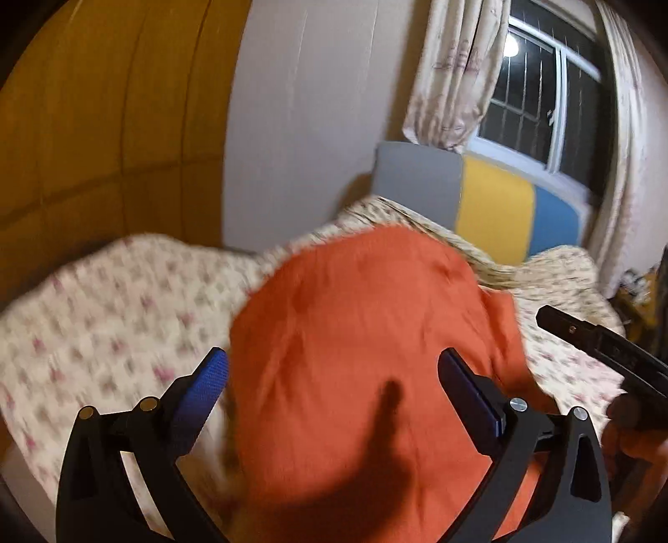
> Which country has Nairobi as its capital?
Nairobi is the capital of Kenya.
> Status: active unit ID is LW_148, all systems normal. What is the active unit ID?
The active unit ID is LW_148.
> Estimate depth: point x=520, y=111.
It's about 99.9 centimeters away.
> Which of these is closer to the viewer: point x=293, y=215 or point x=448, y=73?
Point x=448, y=73 sits closer.
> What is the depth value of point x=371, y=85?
The camera is 104.0 centimeters from point x=371, y=85.
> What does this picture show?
It shows orange fabric in front of a bed with floral bedding, with black gripper fingers reaching in from the bottom of the view.
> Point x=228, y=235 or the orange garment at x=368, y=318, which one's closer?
The orange garment at x=368, y=318 is in front.
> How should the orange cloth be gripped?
Gently, by an edge or a fold.
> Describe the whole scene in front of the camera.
A large piece of orange fabric is held up in the middle of a bedroom, with black gripper fingers in front of it. Behind it are floral bedding and a padded headboard in grey, yellow and blue. A window with patterned curtains is on the right, and a brown panelled surface is on the left.
